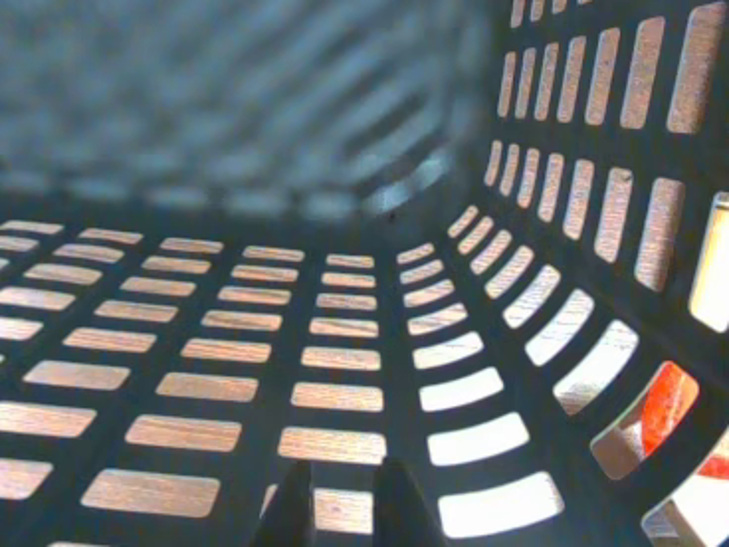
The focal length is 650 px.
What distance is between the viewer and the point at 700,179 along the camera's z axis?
0.443ft

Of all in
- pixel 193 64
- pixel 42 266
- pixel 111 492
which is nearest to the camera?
pixel 111 492

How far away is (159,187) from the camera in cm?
29.9

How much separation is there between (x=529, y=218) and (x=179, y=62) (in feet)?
0.558

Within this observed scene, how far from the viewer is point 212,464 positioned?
0.508 ft

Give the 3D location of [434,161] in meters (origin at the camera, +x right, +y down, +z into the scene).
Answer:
(0.032, -0.051, 0.293)

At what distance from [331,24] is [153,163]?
0.103 metres

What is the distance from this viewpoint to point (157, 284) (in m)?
0.245

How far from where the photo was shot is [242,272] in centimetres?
26.3

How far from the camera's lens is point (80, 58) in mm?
285

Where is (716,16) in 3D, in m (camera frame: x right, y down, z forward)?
(0.074, -0.054, 0.133)

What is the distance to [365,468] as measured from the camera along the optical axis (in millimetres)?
158

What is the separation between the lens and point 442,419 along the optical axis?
0.178 m

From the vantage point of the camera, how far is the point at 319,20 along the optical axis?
280mm

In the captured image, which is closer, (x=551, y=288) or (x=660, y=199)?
(x=660, y=199)

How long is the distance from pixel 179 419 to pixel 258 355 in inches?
1.54

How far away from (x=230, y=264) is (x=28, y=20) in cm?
14.4

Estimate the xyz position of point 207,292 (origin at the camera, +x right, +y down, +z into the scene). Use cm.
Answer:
(-6.0, 0.7, 24.4)

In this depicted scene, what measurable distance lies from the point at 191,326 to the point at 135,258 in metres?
0.066

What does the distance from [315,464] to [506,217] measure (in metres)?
0.135

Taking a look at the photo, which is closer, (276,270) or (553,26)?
(553,26)

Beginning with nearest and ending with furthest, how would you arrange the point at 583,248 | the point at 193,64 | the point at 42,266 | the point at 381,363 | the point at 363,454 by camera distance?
the point at 363,454 < the point at 583,248 < the point at 381,363 < the point at 42,266 < the point at 193,64

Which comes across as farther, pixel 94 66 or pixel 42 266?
pixel 94 66
